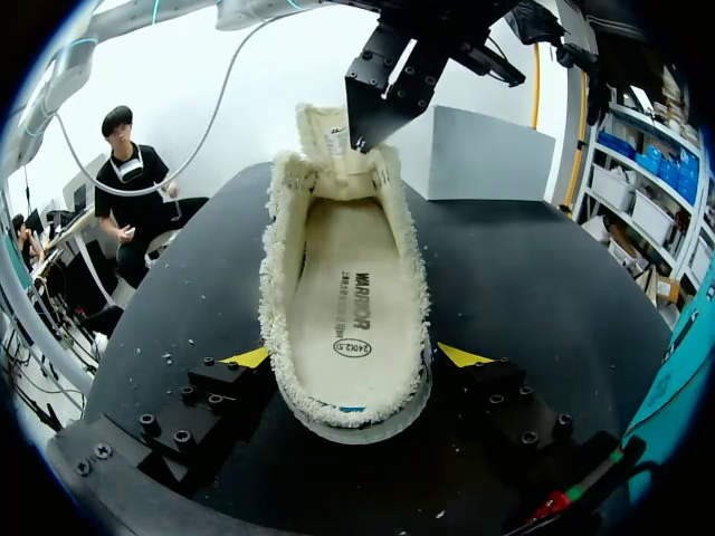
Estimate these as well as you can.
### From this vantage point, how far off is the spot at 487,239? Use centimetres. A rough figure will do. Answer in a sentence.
From the lens, the spot at 487,239 is about 24 cm away.

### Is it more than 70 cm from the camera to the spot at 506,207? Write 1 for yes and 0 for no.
0

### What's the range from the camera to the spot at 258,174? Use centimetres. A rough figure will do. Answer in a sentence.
The spot at 258,174 lies at roughly 50 cm from the camera.

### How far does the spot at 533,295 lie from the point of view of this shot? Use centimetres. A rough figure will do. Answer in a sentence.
The estimated depth of the spot at 533,295 from the camera is 17 cm.

